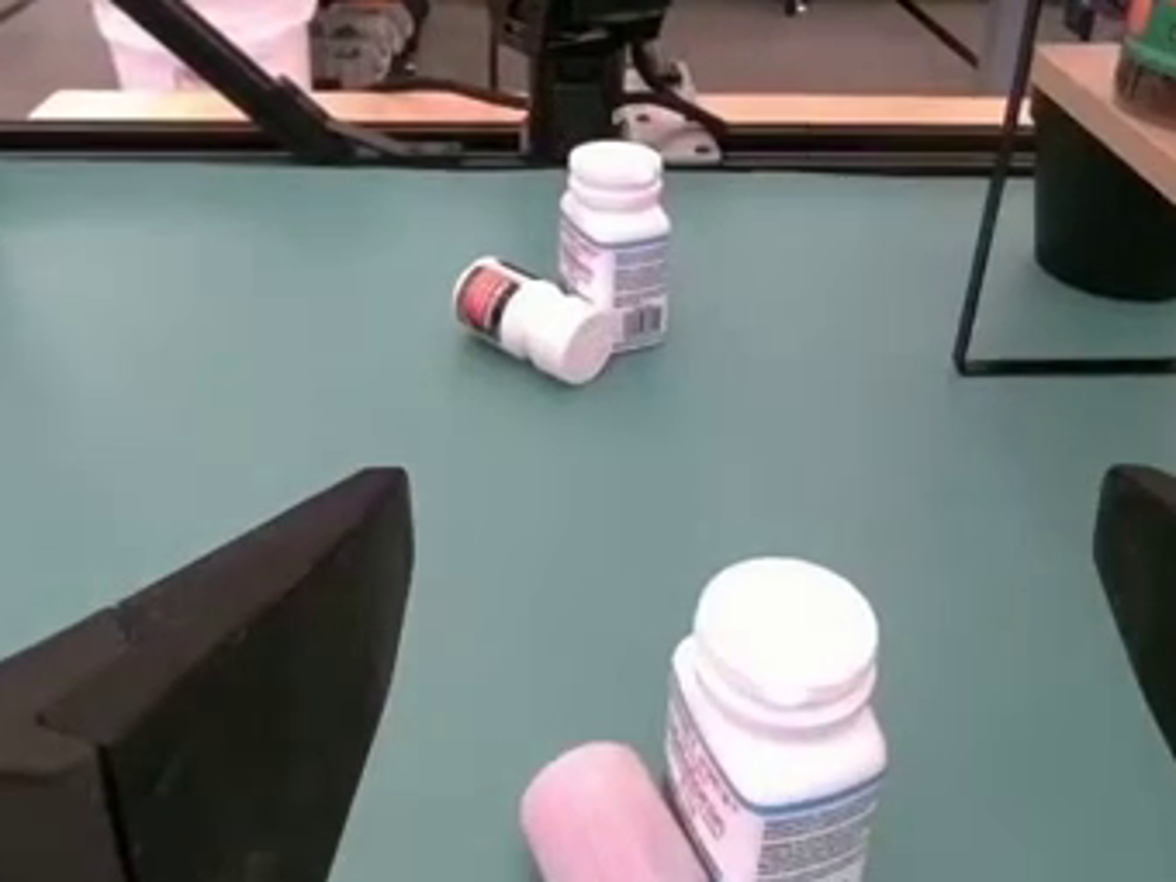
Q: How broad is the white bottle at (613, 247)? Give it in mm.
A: About 45 millimetres.
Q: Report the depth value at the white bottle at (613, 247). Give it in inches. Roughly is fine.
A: About 18 inches.
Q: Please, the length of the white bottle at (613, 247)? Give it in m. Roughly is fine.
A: About 0.07 metres.
